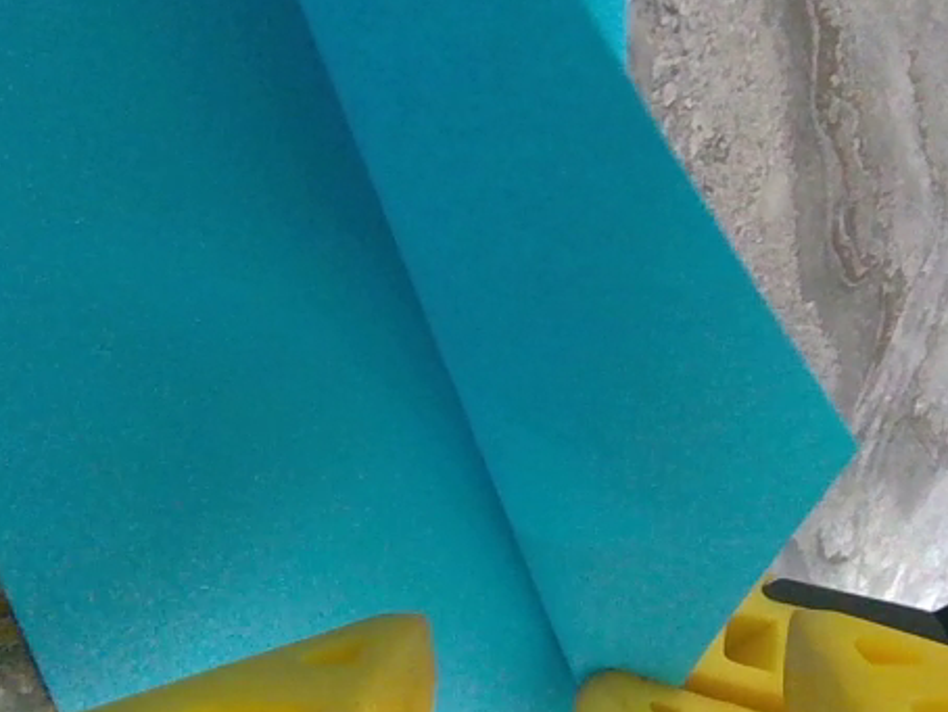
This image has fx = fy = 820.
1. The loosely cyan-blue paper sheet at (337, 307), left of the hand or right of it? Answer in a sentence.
With respect to the fingers, the loosely cyan-blue paper sheet at (337, 307) is located on the left.
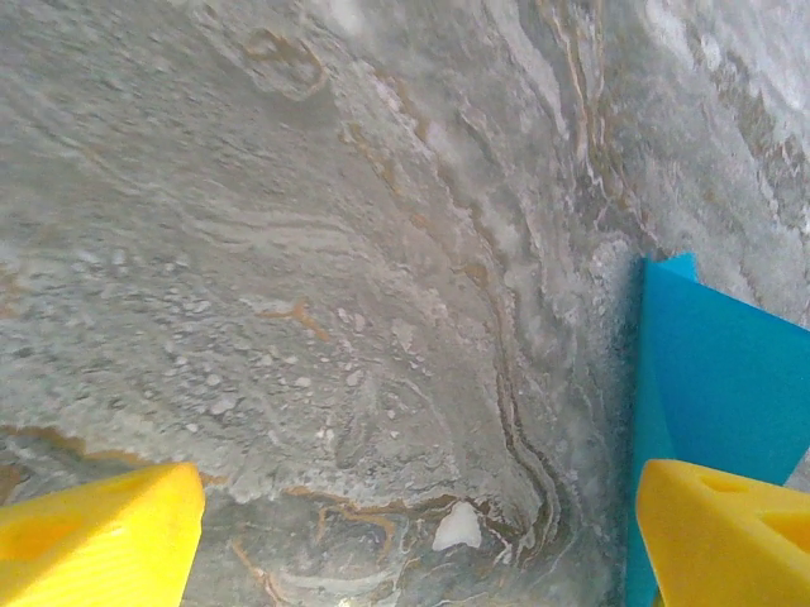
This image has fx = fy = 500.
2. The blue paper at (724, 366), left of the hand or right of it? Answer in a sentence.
With respect to the fingers, the blue paper at (724, 366) is located on the right.
